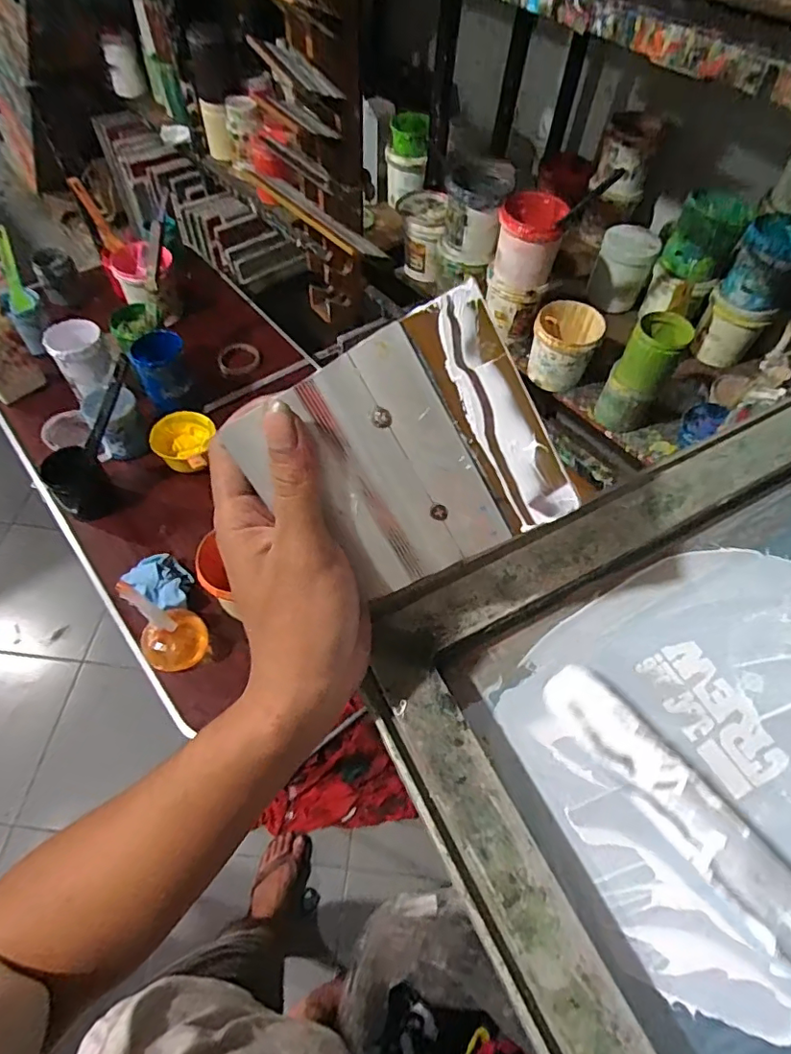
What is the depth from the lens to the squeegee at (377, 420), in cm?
22.8
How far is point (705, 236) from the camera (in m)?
0.987
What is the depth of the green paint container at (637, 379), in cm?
94.3
